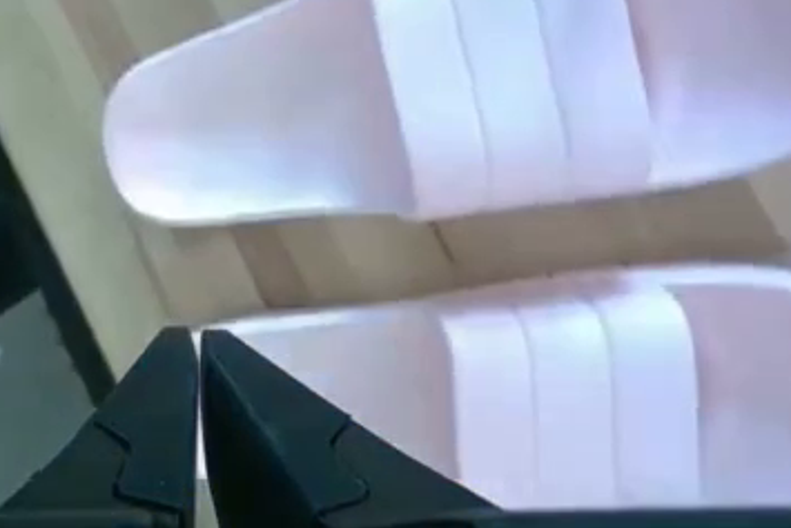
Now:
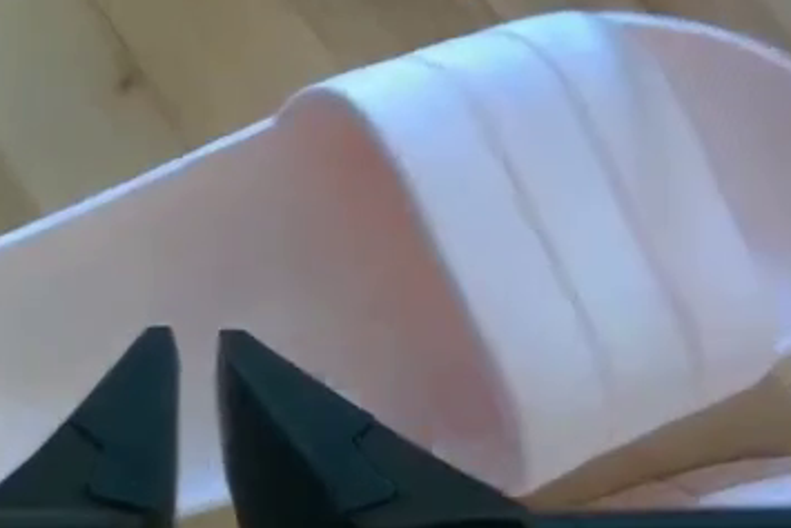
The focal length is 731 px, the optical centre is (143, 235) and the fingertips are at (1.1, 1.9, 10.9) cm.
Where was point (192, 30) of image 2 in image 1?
out of view
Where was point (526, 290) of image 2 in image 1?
[447, 99]
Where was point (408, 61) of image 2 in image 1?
out of view
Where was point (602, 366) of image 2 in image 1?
[489, 157]
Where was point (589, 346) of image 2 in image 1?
[483, 143]
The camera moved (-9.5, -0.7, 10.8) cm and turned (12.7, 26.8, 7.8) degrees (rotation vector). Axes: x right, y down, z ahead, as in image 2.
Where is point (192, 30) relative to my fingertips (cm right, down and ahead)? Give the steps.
In image 1: out of view, so can't triangulate
Depth ≈ 20.2 cm
Right of the camera = (x − centre x) × depth ÷ focal length = (192 − 143) × 20.2 ÷ 731 = 1.4 cm
Down from the camera = (y − centre y) × depth ÷ focal length = (30 − 235) × 20.2 ÷ 731 = -5.7 cm
Offset = (right, down, depth) − fingertips = (1.4, -5.7, 20.2) − (1.1, 1.9, 10.9) = (0.3, -7.6, 9.3) cm
Between the fingers? no
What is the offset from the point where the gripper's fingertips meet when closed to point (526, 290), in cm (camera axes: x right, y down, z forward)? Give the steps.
In image 1: (447, 99)
Lens distortion: small
Without the rotation = (447, 99) rotated by (-12.7, -26.8, -7.8) degrees = (78, 255)
Parallax in x = 78 − 526 = -448 px
Pixels from centre = 78 − 143 = -65 px
Depth = (focal length × move right − pixels from centre × move ahead) ÷ parallax = (731 × (-9.5) − (-65) × 10.8) ÷ (-448) = (-6944.5 − (-702)) ÷ (-448) = -6242.5 ÷ (-448) = 13.9 cm
Right of the camera = (x − centre x) × depth ÷ focal length = (526 − 143) × 13.9 ÷ 731 = 7.3 cm
Down from the camera = (y − centre y) × depth ÷ focal length = (290 − 235) × 13.9 ÷ 731 = 1.0 cm
Offset = (right, down, depth) − fingertips = (7.3, 1.0, 13.9) − (1.1, 1.9, 10.9) = (6.2, -0.9, 3.0) cm
Between the fingers? no
